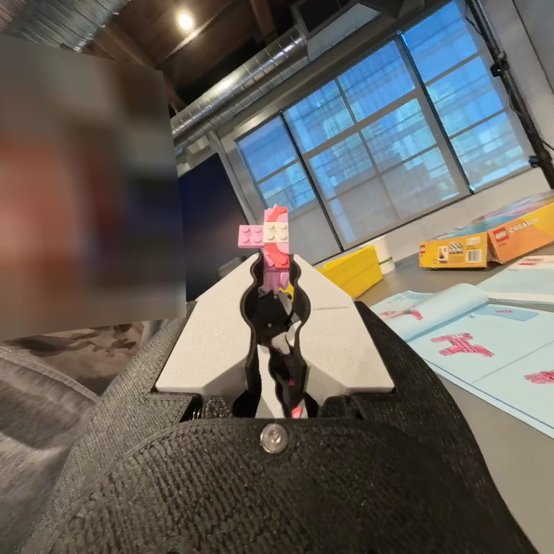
[request] Guess how far the surface at x=1, y=474 is from the lens. Use feet.
[reply] around 0.6 ft
[request] What's the depth of the surface at x=291, y=55 in this frame, in feet?
[reply] around 7.4 ft
[request] delta depth the surface at x=345, y=190 vs the surface at x=222, y=233, in feet?
[reply] around 4.1 ft
[request] Can you tell how far the surface at x=391, y=52 is from the camera, in feet?
[reply] around 8.9 ft
[request] Find the depth of the surface at x=211, y=193. Use feet.
[reply] around 5.8 ft
[request] Is the camera more than 0.37 ft away from the surface at x=207, y=337? Answer yes or no.
[reply] no
